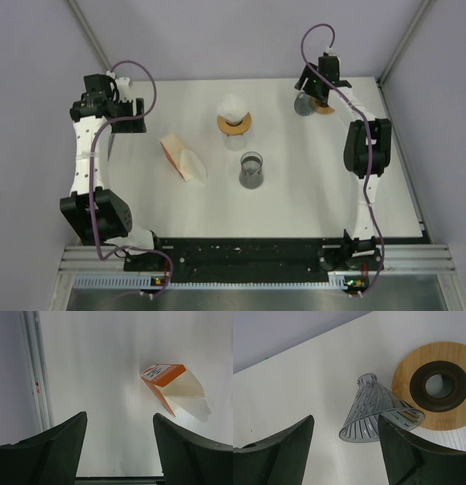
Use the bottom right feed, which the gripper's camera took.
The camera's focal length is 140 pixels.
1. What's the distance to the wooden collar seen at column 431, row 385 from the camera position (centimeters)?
20.1
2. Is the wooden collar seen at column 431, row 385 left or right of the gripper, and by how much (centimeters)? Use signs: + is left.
-12.1
